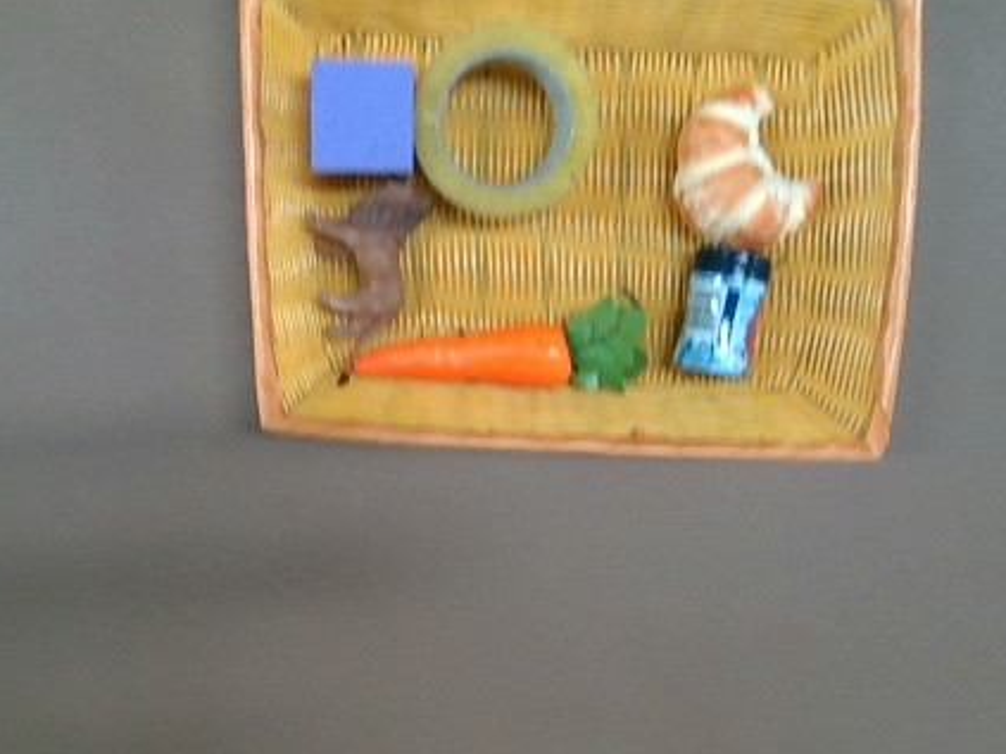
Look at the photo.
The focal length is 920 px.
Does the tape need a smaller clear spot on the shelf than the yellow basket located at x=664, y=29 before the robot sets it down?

yes

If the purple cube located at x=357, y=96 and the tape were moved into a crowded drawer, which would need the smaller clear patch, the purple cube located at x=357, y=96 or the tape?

the purple cube

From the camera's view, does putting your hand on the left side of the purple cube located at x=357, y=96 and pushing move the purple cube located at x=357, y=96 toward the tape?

yes

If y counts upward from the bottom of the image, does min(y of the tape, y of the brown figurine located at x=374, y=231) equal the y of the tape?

no

